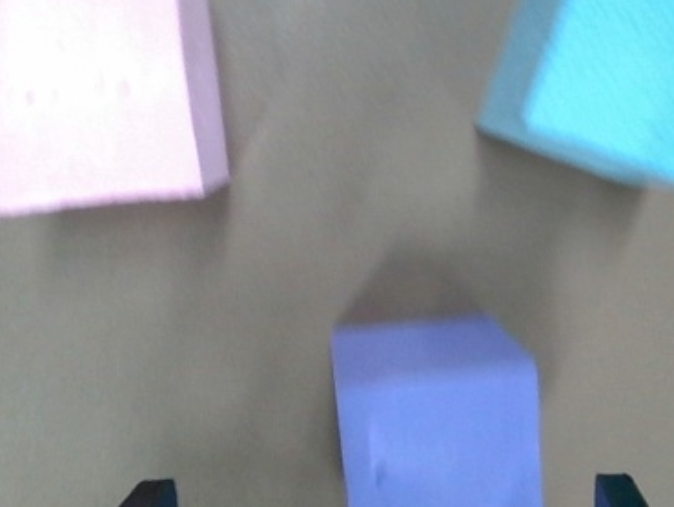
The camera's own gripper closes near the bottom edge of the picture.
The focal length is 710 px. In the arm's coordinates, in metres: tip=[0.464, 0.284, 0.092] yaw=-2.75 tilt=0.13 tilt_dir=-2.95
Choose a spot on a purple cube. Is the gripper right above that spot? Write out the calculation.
Purple cube: pixel (439, 445)
Spot straight below the gripper: (377, 418)
Offset right in the picture: about 0.018 m
Offset up in the picture: about -0.009 m
Picture right, in the arm's axes = (cos(yaw), sin(yaw)) = (cos(-2.75), sin(-2.75)) = (-0.924, -0.382)
Picture up, in the arm's axes = (-sin(yaw), cos(yaw)) = (0.382, -0.924)
Move = offset right * picture right + offset up * picture up = 0.018 * (-0.924, -0.382) + (-0.009) * (0.382, -0.924) = (-0.020, 0.001) m
New position = tip + move = (0.464, 0.284) + (-0.020, 0.001) = (0.444, 0.285) m
Length of the move = sqrt((-0.020)^2 + 0.001^2) = 0.02002 m
Lined up (within 0.02 m)? 0.02002 >= 0.02, so no
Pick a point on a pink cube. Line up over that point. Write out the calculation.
Pink cube: pixel (73, 79)
Spot straight below the gripper: (377, 418)
Offset right in the picture: about -0.076 m
Offset up in the picture: about 0.096 m
Picture right, in the arm's axes = (cos(yaw), sin(yaw)) = (cos(-2.75), sin(-2.75)) = (-0.924, -0.382)
Picture up, in the arm's axes = (-sin(yaw), cos(yaw)) = (0.382, -0.924)
Move = offset right * picture right + offset up * picture up = -0.076 * (-0.924, -0.382) + 0.096 * (0.382, -0.924) = (0.107, -0.060) m
New position = tip + move = (0.464, 0.284) + (0.107, -0.060) = (0.571, 0.224) m
Length of the move = sqrt(0.107^2 + (-0.060)^2) = 0.123 m
Lined up to begin with (within 0.02 m)? 0.123 >= 0.02, so no
